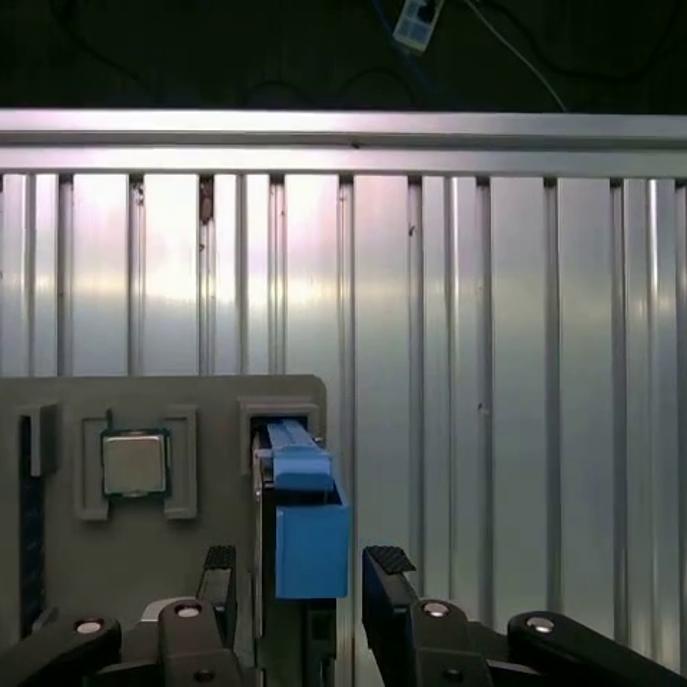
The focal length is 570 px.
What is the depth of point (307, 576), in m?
0.160
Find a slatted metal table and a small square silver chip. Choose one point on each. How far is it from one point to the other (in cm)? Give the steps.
Slatted metal table: at (497, 358), depth ≈ 32.5 cm
Small square silver chip: at (135, 463), depth ≈ 29.7 cm
Gap across the image ≈ 20.9 cm
Depth gap = 32.5 - 29.7 = 2.8 cm
Total distance = √(gap across the image² + depth gap²) = √(20.9² + 2.8²) = 21.1 cm
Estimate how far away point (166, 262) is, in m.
0.321
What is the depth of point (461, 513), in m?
0.322
